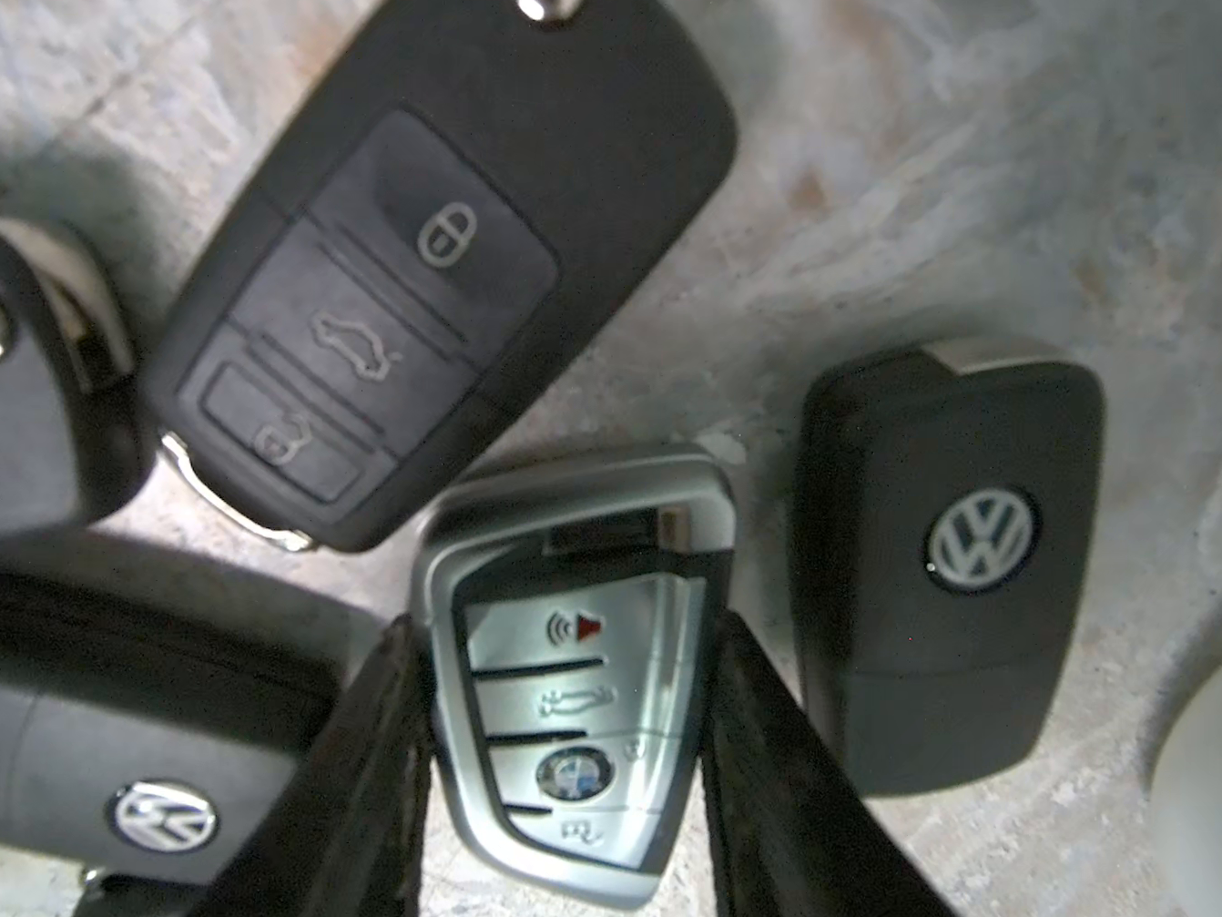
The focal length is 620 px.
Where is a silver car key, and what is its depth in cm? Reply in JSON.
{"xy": [577, 555], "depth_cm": 7.7}
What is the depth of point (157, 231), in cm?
7.1
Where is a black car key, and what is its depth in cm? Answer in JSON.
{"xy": [954, 434], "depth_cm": 7.1}
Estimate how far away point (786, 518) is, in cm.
8.8
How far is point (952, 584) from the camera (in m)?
0.077
